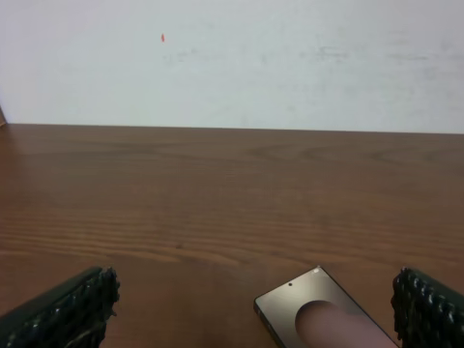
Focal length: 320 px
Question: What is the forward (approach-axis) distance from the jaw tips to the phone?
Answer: 4.4 inches

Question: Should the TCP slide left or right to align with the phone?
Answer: right

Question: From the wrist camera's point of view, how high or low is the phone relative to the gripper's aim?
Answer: 5.8 inches down

